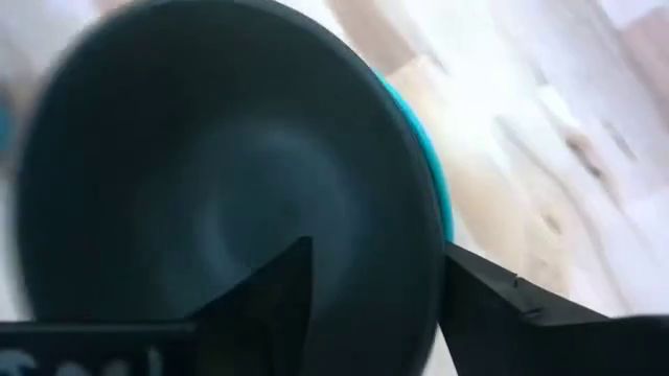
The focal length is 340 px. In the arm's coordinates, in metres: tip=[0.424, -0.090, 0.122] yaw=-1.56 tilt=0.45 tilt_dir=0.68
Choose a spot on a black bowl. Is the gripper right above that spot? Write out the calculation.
Black bowl: pixel (224, 144)
Spot straight below the gripper: (376, 240)
Offset right in the picture ~ -0.066 m
Offset up in the picture ~ 0.038 m
Picture right, in the arm's axes = (cos(yaw), sin(yaw)) = (cos(-1.56), sin(-1.56)) = (0.011, -1.000)
Picture up, in the arm's axes = (-sin(yaw), cos(yaw)) = (1.000, 0.011)
Move = offset right * picture right + offset up * picture up = -0.066 * (0.011, -1.000) + 0.038 * (1.000, 0.011) = (0.037, 0.066) m
Target = tip + move = (0.424, -0.090) + (0.037, 0.066) = (0.461, -0.024) m
Length of the move = sqrt(0.037**2 + 0.066**2) = 0.076 m
Lined up (within 0.02 m)? 0.076 >= 0.02, so no
